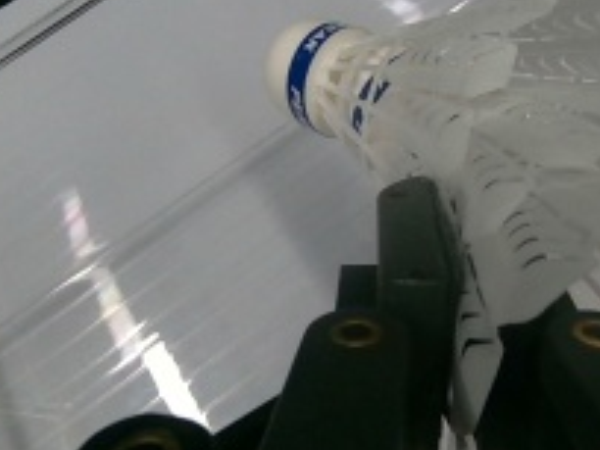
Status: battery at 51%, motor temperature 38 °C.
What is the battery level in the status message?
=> 51%
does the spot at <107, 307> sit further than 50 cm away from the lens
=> no
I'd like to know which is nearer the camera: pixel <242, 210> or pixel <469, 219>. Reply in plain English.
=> Between pixel <469, 219> and pixel <242, 210>, the nearer to the camera turns out to be pixel <469, 219>.
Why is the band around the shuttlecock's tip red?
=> The band around the shuttlecock's tip is blue, not red.
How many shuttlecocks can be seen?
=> One shuttlecock.
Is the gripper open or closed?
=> The gripper looks closed on the shuttlecock, though its far finger is mostly hidden.
